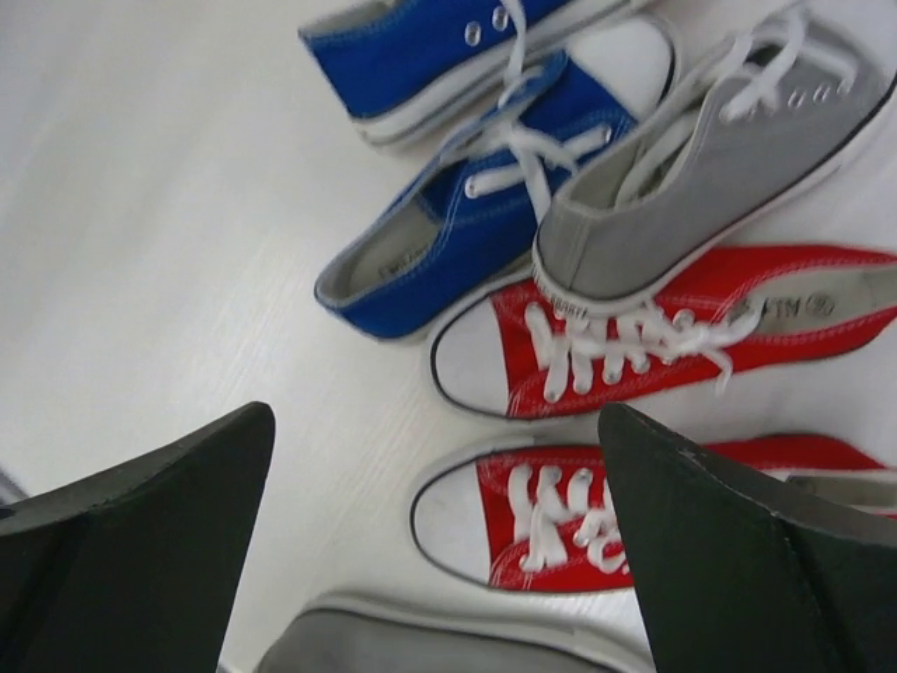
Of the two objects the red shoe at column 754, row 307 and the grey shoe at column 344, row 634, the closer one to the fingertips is the red shoe.
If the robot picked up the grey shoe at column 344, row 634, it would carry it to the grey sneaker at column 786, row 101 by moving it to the right in the frame.
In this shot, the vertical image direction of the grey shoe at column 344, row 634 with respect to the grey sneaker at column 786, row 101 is down.
